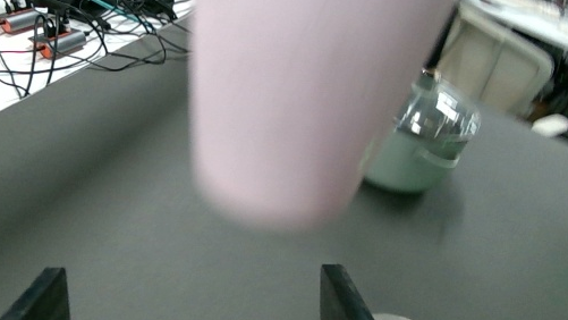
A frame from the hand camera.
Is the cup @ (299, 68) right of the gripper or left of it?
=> right
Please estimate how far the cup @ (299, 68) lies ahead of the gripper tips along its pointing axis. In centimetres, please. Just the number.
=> 0.6
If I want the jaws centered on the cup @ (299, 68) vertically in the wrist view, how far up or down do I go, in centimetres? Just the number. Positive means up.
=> 8.4
